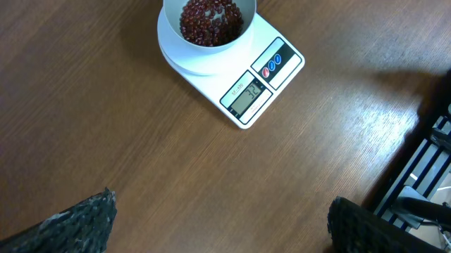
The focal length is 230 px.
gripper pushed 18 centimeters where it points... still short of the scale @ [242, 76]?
Yes.
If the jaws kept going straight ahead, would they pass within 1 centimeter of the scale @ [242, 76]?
No.
